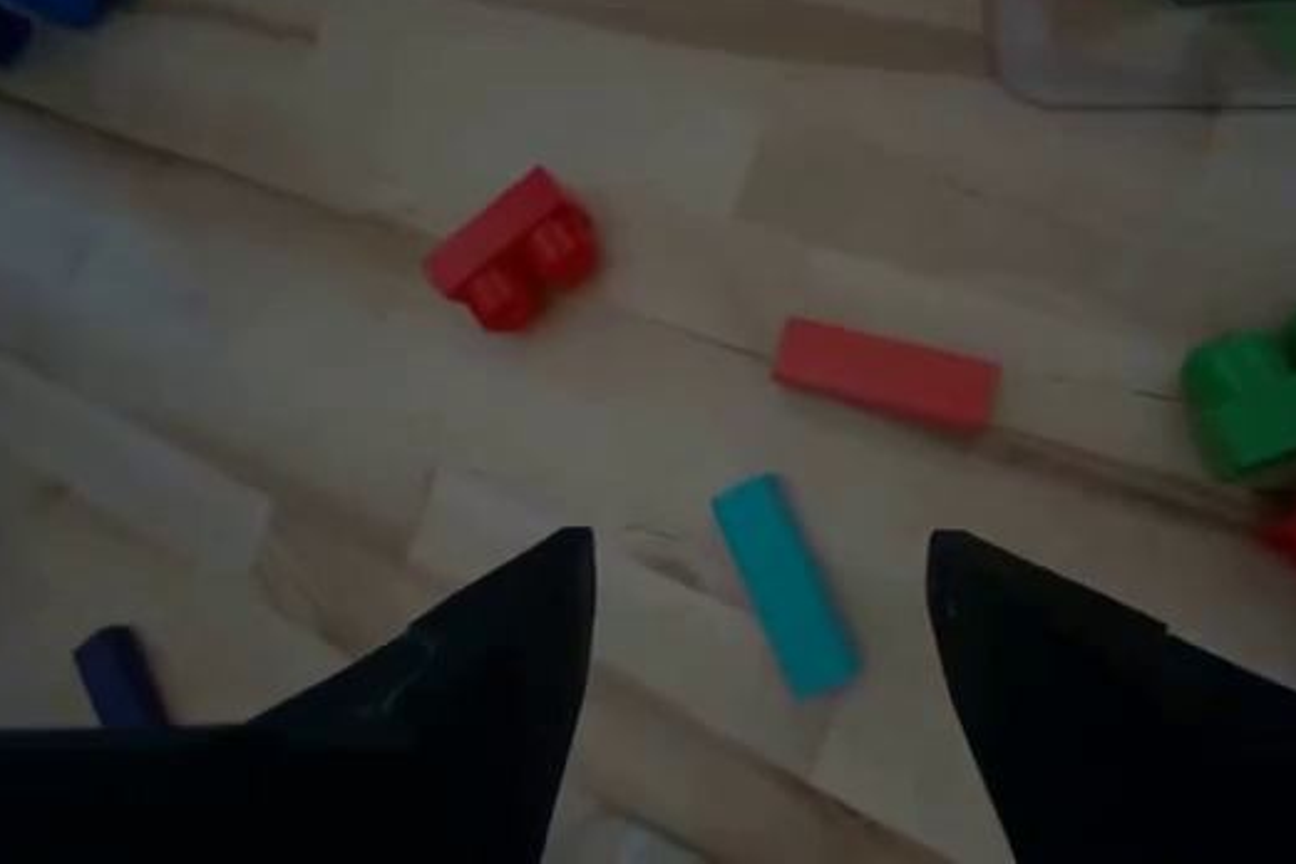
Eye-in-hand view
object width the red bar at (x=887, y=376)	0.024 m.
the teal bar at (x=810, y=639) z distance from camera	0.280 m.
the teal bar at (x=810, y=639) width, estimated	0.025 m.
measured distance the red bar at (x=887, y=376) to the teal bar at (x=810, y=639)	0.095 m.
